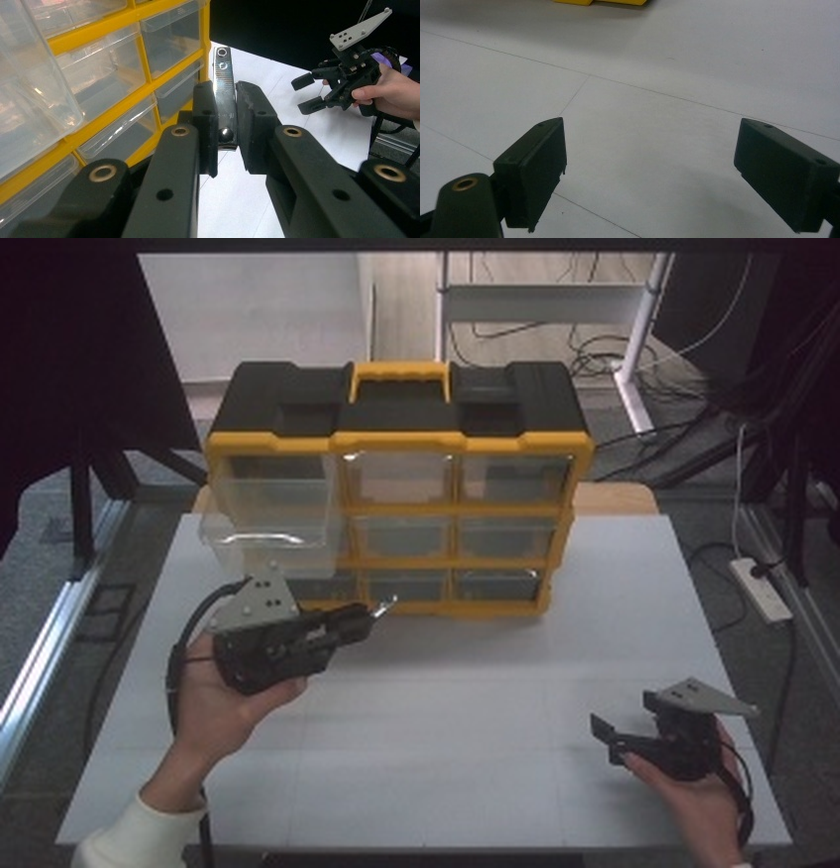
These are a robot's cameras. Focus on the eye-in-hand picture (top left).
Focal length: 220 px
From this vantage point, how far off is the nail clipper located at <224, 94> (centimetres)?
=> 11.9cm
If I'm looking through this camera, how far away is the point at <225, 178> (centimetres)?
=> 32.4cm
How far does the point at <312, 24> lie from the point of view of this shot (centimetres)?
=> 105.3cm
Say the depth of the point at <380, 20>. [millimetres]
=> 318mm
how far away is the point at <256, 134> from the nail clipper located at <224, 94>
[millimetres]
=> 39mm
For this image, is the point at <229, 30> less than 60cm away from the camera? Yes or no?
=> No
